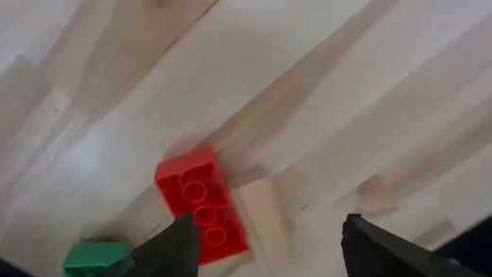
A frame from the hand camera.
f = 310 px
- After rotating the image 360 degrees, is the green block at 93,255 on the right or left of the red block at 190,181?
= left
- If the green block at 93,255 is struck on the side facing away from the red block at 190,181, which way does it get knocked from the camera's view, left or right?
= right
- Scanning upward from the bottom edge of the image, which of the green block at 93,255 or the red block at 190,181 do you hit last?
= the red block
